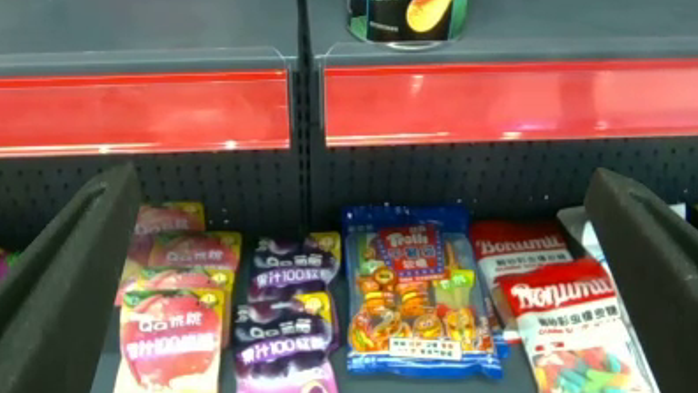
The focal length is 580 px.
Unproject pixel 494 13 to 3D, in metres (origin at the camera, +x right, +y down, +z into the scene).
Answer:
(0.083, -0.104, 0.332)

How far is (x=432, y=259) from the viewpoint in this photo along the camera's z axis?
69.1cm

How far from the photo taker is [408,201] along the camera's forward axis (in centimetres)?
76.6

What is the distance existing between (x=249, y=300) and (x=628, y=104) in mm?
482

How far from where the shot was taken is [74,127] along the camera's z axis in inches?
11.39

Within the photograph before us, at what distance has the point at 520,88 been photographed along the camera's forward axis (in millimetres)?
298

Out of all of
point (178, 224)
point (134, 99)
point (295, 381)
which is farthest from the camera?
point (178, 224)

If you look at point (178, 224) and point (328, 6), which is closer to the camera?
point (328, 6)

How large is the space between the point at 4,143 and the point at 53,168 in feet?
1.491

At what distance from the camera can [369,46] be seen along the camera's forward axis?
0.972 feet

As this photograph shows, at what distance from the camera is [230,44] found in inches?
11.80

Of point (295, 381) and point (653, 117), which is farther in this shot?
point (295, 381)

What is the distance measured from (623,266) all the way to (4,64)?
0.963 feet

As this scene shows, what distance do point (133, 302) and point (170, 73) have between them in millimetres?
425

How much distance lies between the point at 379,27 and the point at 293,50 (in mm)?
46

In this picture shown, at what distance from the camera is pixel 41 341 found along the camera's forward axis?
0.079 meters

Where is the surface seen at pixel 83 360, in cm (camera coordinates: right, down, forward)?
(-4.5, 2.8, 9.3)

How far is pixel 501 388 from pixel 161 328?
373 mm

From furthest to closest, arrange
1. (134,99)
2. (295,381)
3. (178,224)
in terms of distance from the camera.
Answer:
(178,224) → (295,381) → (134,99)

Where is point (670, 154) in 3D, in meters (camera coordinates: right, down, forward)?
(0.430, -0.055, 0.776)

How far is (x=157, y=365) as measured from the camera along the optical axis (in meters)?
0.586

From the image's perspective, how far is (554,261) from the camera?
0.703 meters

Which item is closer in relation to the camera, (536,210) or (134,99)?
(134,99)
